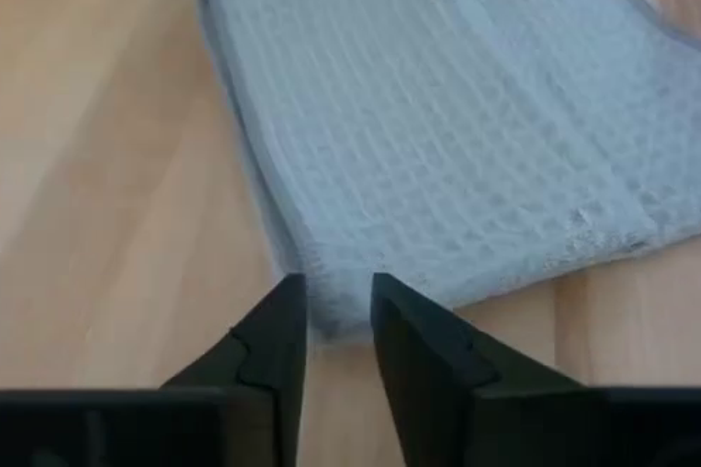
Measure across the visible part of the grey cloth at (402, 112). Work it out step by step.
True span ≈ 17.6 cm
Edges: (247, 157), (678, 34)
Span in pixels = √((678 - 247)² + (157 - 34)²) = 448 px
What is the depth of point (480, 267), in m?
0.139
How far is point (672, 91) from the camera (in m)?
0.165
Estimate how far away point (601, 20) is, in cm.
18.3
